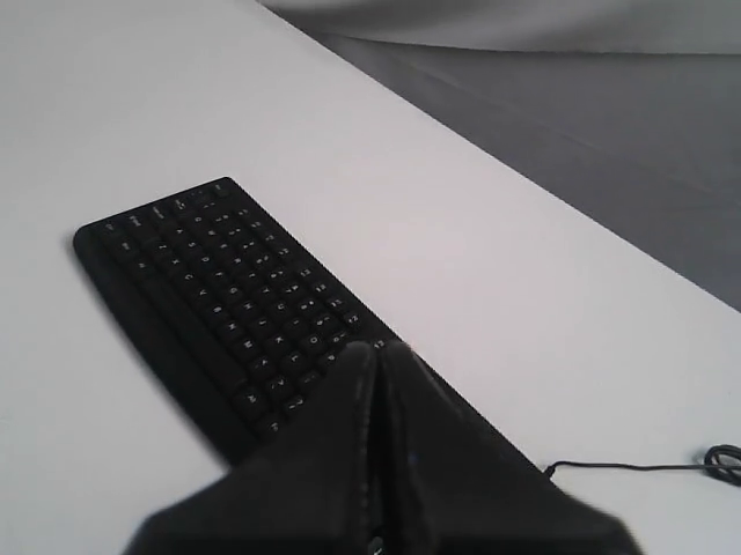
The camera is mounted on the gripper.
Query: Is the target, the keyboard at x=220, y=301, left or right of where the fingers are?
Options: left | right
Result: left
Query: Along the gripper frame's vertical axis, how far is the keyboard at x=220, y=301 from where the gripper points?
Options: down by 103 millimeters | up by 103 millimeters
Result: down by 103 millimeters
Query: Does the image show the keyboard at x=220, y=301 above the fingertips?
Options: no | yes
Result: yes
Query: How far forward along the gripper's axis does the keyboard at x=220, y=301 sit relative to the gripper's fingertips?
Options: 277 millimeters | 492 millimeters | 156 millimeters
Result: 277 millimeters
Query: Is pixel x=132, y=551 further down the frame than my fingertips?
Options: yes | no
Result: yes
